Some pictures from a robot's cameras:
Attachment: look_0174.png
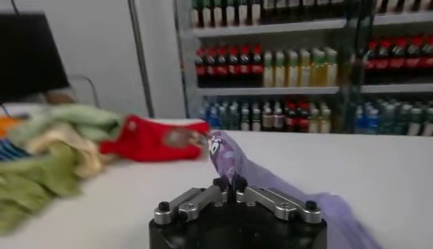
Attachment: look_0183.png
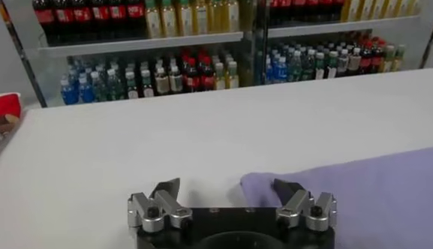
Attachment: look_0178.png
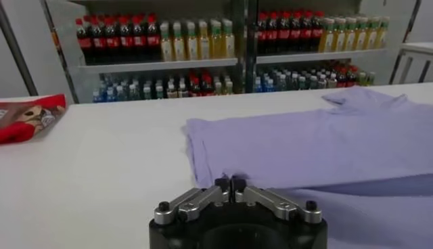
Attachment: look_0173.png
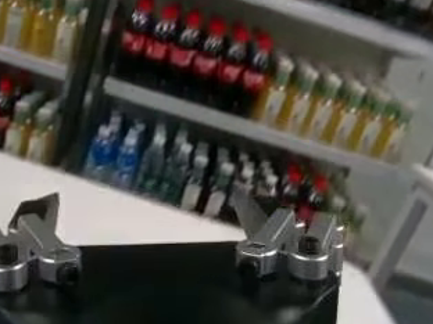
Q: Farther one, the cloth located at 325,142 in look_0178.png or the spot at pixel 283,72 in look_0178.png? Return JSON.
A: {"estimate": "spot at pixel 283,72 in look_0178.png"}
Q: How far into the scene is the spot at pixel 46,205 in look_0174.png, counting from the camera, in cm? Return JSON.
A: {"estimate_cm": 43.7}
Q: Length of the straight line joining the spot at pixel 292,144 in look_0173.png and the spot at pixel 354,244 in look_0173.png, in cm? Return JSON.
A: {"estimate_cm": 38.5}
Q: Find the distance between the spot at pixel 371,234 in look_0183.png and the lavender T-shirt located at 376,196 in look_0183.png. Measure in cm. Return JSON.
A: {"estimate_cm": 4.5}
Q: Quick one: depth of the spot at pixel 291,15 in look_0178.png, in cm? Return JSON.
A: {"estimate_cm": 129.6}
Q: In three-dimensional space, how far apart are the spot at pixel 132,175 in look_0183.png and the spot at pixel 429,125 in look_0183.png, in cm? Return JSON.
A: {"estimate_cm": 37.7}
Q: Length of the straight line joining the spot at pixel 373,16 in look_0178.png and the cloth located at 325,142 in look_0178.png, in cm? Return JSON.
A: {"estimate_cm": 147.1}
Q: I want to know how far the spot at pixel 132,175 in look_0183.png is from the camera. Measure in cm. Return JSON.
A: {"estimate_cm": 26.1}
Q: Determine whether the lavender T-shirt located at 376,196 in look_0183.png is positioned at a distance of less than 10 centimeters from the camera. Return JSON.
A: {"estimate": false}
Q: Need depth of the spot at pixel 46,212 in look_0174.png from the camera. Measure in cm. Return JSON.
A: {"estimate_cm": 42.3}
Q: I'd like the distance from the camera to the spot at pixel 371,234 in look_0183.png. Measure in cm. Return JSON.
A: {"estimate_cm": 19.7}
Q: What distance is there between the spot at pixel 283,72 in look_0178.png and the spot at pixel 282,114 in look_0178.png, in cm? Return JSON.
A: {"estimate_cm": 113.7}
